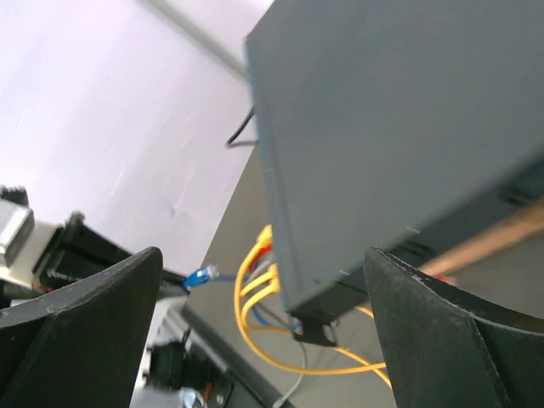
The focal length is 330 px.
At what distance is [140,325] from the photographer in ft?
0.400

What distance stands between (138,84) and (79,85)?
13.8cm

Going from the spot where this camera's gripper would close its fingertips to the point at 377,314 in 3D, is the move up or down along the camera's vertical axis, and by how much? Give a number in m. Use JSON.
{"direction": "down", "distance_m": 0.022}

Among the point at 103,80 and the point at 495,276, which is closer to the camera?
the point at 495,276

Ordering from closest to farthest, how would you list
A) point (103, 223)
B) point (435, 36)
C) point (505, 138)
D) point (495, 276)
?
point (505, 138)
point (435, 36)
point (495, 276)
point (103, 223)

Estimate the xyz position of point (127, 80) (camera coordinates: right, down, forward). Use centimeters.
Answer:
(-37.0, -32.3, 84.4)

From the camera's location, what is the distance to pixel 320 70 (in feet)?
0.990

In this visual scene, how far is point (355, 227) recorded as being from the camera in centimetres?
19.9

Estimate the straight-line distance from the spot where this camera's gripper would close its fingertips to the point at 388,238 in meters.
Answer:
0.073

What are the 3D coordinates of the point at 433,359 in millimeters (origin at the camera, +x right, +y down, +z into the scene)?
(43, 41, 88)

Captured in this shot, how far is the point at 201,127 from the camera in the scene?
97.5cm

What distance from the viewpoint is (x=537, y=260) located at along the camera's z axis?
0.379m

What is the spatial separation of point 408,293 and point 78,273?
292 millimetres

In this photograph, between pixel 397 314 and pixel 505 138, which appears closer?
pixel 397 314

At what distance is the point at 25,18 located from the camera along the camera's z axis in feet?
2.350

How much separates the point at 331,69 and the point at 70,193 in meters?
0.760

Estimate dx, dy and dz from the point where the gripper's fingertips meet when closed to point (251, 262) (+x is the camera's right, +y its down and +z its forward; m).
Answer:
(-0.016, 0.032, 0.166)

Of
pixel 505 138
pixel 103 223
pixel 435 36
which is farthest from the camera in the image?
pixel 103 223

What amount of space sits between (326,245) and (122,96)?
32.15 inches

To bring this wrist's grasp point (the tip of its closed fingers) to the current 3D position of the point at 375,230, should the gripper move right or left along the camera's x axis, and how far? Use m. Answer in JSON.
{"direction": "right", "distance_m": 0.062}

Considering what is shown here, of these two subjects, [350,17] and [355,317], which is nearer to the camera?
[350,17]

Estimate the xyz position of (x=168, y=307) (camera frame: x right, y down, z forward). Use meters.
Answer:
(-0.306, 0.297, 0.983)

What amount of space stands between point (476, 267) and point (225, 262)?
58.5 centimetres

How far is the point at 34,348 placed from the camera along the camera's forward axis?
0.067m

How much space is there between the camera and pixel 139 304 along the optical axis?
0.121m

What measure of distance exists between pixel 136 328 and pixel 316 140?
19.4cm

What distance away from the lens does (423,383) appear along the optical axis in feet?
0.305
